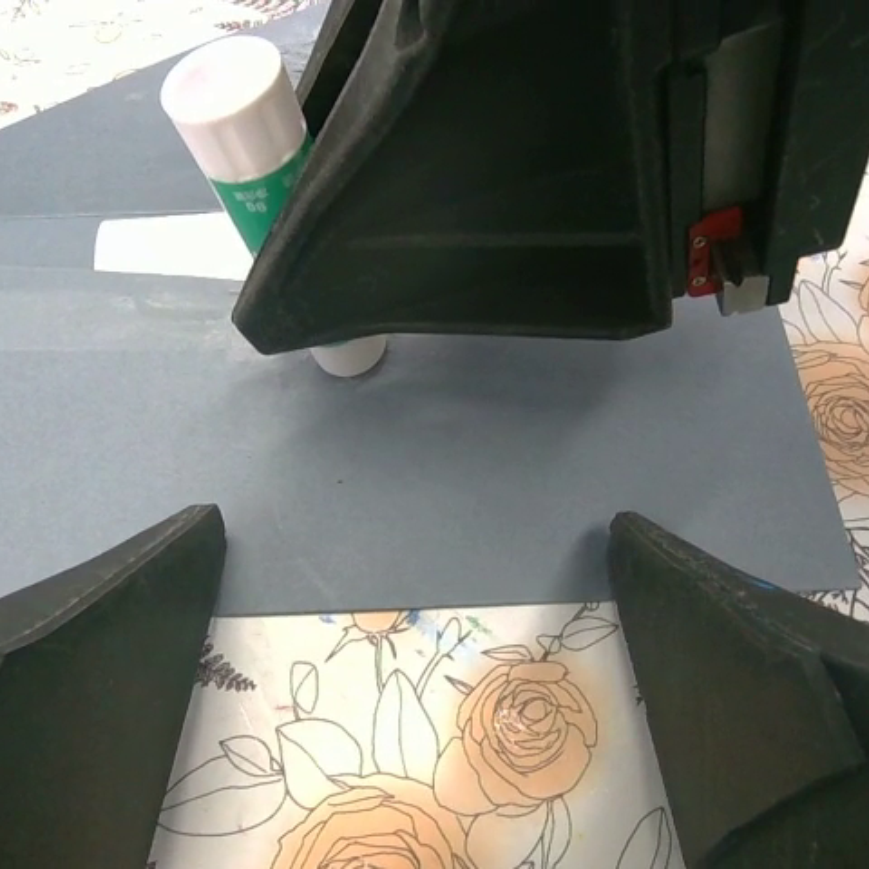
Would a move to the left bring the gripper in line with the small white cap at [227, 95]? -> Yes
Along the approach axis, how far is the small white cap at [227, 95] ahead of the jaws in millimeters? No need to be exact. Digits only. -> 27
